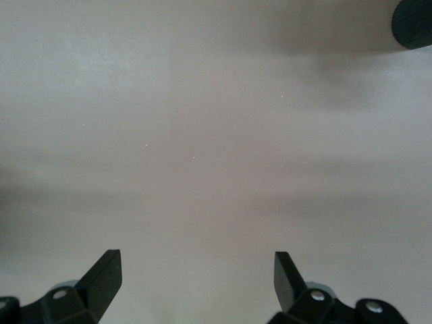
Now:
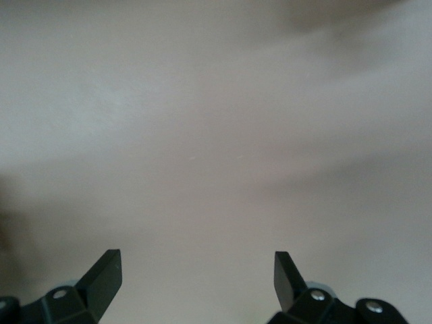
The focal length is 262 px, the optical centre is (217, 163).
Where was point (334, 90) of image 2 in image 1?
[302, 119]
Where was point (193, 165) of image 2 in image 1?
[144, 152]
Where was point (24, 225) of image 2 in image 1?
out of view
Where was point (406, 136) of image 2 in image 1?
[358, 183]
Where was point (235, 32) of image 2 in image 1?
[221, 32]
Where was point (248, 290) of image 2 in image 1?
[168, 288]
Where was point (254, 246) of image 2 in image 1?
[184, 247]
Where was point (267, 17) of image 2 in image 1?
[257, 26]
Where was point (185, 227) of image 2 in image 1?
[122, 210]
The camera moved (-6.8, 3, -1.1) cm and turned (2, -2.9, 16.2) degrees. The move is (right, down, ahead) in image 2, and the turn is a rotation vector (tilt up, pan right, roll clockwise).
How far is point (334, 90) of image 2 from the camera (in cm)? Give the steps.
Same point in image 1: (302, 119)
Lens distortion: small
Corrected for the turn = (302, 119) rotated by (-2, 2.9, -16.2) degrees = (301, 104)
Shift in x = 301 - 334 = -33 px
Pixels from centre = 301 - 217 = 84 px
Depth = (focal length * move right - pixels from centre * move ahead) / shift = (262 * (-6.8) - 84 * (-1.1)) / (-33) = (-1781.6 - (-92.4)) / (-33) = -1689.2 / (-33) = 51.2 cm
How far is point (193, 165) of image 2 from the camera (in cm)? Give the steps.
Same point in image 1: (144, 152)
Lens distortion: small
Corrected for the turn = (144, 152) rotated by (-2, 2.9, -16.2) degrees = (159, 180)
Shift in x = 159 - 193 = -34 px
Pixels from centre = 159 - 217 = -58 px
Depth = (focal length * move right - pixels from centre * move ahead) / shift = (262 * (-6.8) - (-58) * (-1.1)) / (-34) = (-1781.6 - 63.8) / (-34) = -1845.4 / (-34) = 54.3 cm
